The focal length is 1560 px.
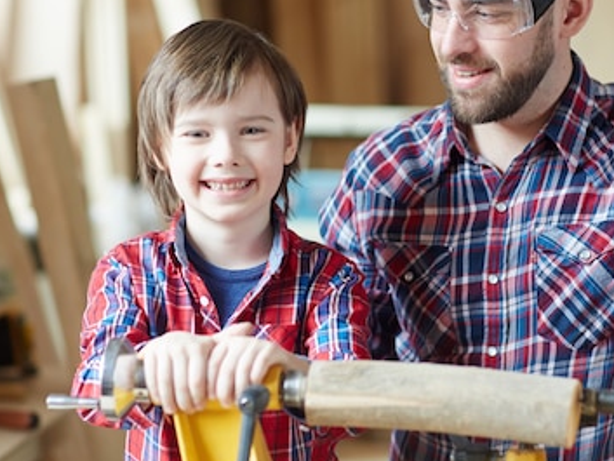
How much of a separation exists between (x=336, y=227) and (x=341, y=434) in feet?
1.51

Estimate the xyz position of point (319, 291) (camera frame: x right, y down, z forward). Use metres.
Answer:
(0.02, 0.08, 1.97)

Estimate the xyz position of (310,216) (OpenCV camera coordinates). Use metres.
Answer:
(0.01, -0.04, 4.38)

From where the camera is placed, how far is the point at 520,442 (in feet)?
5.15

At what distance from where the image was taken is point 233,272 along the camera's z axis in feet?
6.52

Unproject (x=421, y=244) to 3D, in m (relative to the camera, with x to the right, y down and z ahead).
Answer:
(0.17, 0.02, 2.25)

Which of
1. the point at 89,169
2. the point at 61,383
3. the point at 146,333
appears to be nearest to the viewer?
the point at 146,333

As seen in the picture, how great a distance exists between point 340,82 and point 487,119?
10.7 ft

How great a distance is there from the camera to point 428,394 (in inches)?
59.9

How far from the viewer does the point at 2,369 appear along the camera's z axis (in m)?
3.41

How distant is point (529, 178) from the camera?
87.1 inches

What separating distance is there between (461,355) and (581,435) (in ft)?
0.67

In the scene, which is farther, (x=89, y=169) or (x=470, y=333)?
(x=89, y=169)

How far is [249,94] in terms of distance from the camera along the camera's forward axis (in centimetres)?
191

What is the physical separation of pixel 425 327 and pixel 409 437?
0.62 ft

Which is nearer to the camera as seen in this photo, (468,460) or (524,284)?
(468,460)

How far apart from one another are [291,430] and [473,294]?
16.6 inches

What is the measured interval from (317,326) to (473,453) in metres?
0.35

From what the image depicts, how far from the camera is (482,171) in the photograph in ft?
7.30

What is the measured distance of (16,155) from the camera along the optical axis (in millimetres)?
4330

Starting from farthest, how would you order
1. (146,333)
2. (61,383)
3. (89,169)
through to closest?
1. (89,169)
2. (61,383)
3. (146,333)

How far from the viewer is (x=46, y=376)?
11.4 feet

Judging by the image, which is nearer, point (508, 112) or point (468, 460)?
point (468, 460)
